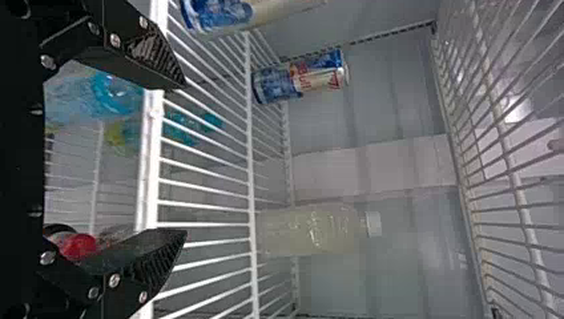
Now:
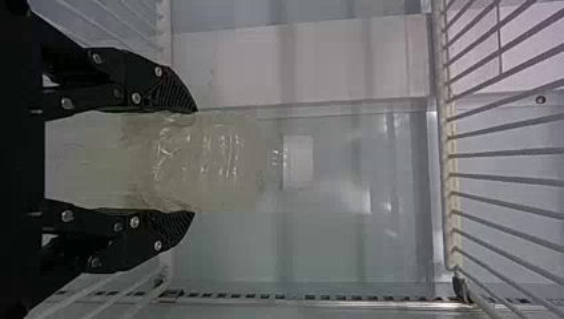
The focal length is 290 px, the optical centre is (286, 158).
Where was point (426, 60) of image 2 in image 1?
[451, 162]
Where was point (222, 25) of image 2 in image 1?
[321, 148]
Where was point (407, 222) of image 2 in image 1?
[455, 268]
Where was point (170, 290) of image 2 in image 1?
[300, 314]
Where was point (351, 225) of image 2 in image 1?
[415, 271]
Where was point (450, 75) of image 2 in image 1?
[467, 171]
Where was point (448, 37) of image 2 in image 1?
[462, 148]
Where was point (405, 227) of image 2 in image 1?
[453, 272]
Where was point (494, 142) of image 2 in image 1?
[510, 212]
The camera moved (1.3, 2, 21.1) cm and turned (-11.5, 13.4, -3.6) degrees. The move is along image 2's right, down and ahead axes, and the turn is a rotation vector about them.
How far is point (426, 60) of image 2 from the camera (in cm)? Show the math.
In image 1: (451, 162)
Lens distortion: small
Without the rotation = (451, 162) rotated by (11.5, -13.4, 3.6) degrees = (373, 113)
Disparity in x = 373 − 426 = -53 px
Pixels from centre = 373 − 286 = 87 px
Depth = (focal length × move right − pixels from centre × move ahead) / disparity = (290 × 1.3 − 87 × 21.1) / (-53) = (377 − 1835.7) / (-53) = -1458.7 / (-53) = 27.5 cm
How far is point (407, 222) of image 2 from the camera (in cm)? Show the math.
In image 1: (455, 268)
Lens distortion: small
Without the rotation = (455, 268) rotated by (11.5, -13.4, 3.6) degrees = (363, 205)
Disparity in x = 363 − 407 = -44 px
Pixels from centre = 363 − 286 = 77 px
Depth = (focal length × move right − pixels from centre × move ahead) / disparity = (290 × 1.3 − 77 × 21.1) / (-44) = (377 − 1624.7) / (-44) = -1247.7 / (-44) = 28.4 cm
